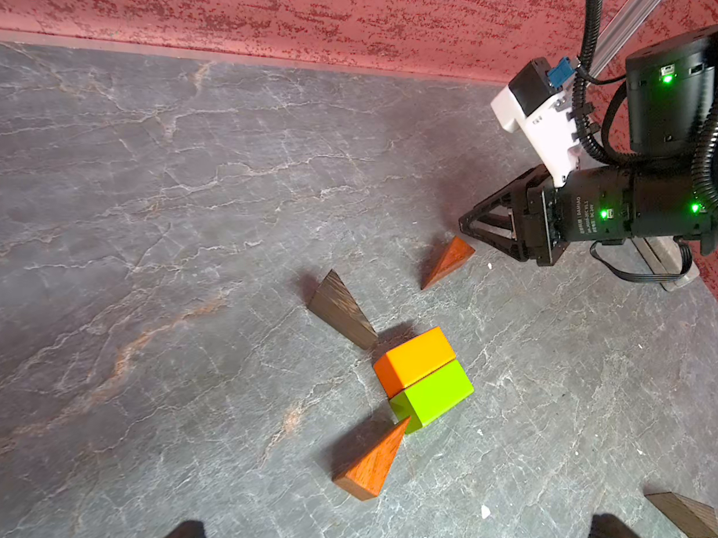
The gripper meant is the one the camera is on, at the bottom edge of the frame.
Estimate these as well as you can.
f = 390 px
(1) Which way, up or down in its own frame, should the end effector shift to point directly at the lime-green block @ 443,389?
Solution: down
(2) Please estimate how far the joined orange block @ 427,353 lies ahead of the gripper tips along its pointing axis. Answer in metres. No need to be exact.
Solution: 0.21
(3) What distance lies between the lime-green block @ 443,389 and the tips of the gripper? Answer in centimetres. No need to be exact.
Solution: 22
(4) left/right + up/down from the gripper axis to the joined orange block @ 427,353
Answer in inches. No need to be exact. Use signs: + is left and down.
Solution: (-1, 3)
